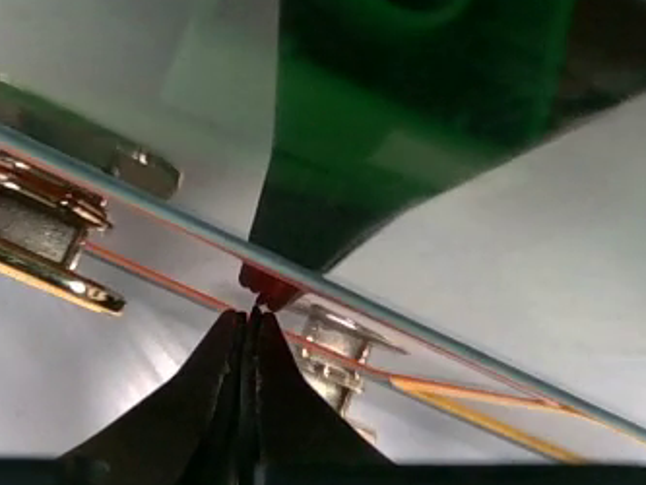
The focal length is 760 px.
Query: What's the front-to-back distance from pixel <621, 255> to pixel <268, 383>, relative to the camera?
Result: 2.9 cm
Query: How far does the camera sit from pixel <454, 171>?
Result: 7.0 cm
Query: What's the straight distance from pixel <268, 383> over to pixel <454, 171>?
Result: 4.7 cm
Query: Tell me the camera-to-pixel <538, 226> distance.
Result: 7.5 cm
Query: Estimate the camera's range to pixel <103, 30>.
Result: 6.4 cm
